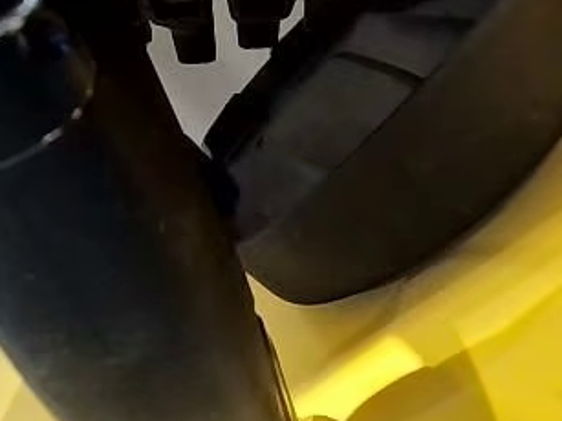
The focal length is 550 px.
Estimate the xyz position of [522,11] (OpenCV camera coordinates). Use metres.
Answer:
(0.055, -0.046, 0.135)

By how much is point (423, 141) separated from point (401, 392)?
2.27 inches

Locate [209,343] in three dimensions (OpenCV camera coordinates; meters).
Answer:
(-0.009, 0.017, 0.069)

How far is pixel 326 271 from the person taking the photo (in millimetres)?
149

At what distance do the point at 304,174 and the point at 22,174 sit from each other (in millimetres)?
113

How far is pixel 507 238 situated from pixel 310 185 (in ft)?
0.156

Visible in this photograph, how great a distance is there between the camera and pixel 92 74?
50 millimetres

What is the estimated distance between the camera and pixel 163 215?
0.060m

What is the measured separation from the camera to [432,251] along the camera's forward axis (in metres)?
0.149

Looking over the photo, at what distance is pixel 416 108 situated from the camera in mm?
134

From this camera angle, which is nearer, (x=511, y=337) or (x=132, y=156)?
(x=132, y=156)

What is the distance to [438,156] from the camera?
13.9cm

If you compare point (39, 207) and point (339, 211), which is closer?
point (39, 207)

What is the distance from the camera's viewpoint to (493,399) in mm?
111

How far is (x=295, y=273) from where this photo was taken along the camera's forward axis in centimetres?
14.8

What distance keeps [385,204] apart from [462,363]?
4.1cm

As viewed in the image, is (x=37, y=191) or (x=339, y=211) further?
(x=339, y=211)

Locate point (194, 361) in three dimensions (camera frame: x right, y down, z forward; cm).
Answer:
(-1.1, 1.9, 6.9)

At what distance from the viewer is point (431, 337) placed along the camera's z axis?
131 millimetres

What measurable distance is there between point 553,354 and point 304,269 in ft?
0.190
